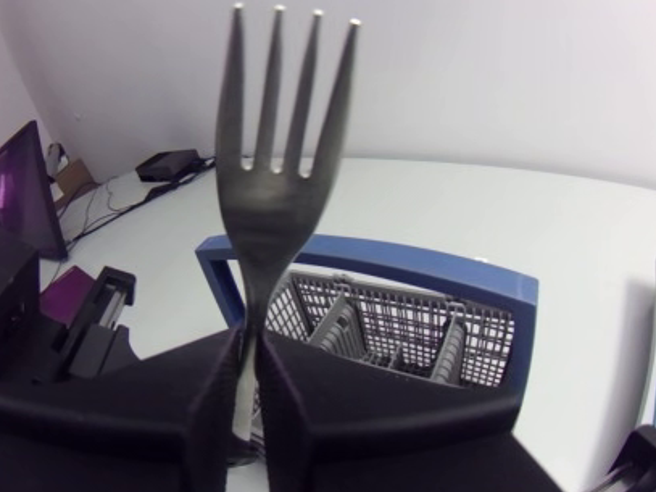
Of the surface at (394, 133) and the surface at (471, 207), the camera is farther from the surface at (394, 133).
Comparing the surface at (58, 113) and the surface at (55, 155), the more distant object is the surface at (58, 113).
Relative to the camera, the surface at (336, 329) sits at a depth of 31.2 cm.
Between the surface at (10, 55) and the surface at (545, 255), the one that comes first in depth is the surface at (545, 255).
The distance separating the surface at (55, 155) and the surface at (545, 255) is roughly 151.5 cm.
The distance of the surface at (394, 133) from the surface at (336, 329) is about 52.6 cm.
